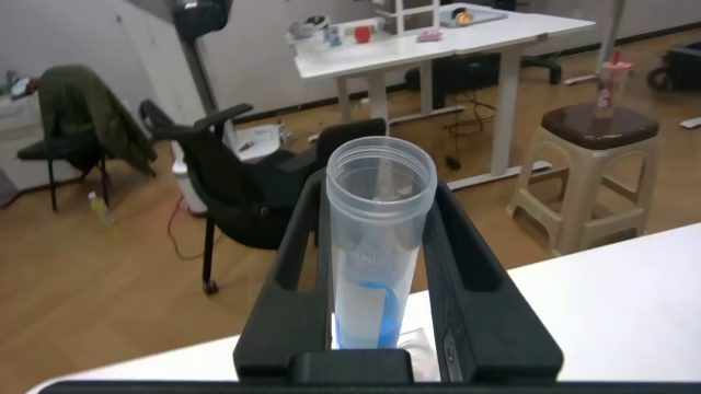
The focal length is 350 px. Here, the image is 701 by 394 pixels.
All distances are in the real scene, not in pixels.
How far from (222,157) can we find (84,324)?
1129 millimetres

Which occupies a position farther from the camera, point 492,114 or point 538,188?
point 492,114

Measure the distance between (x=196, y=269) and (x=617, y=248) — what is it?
1548 millimetres

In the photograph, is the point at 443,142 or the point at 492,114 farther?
the point at 492,114

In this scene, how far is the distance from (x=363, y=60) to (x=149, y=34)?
2.983ft

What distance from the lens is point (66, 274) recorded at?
66.30 inches

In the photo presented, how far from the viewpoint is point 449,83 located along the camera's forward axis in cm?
290.7

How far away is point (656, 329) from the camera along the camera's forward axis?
0.34 meters

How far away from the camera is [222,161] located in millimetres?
840

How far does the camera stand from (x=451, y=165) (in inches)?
77.65

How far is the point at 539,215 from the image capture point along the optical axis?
1371 mm

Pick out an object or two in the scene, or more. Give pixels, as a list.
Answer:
- tube (378, 219)

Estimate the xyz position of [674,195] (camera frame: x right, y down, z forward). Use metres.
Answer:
(1.426, -0.003, 1.515)

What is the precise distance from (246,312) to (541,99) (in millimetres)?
2472

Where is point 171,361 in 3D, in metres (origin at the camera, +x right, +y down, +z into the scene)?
(-0.191, 0.183, 0.387)

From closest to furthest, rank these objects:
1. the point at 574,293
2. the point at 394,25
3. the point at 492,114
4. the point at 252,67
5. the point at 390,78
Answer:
the point at 574,293, the point at 394,25, the point at 492,114, the point at 252,67, the point at 390,78

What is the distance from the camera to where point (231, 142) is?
188.9 cm

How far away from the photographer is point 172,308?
1411 mm
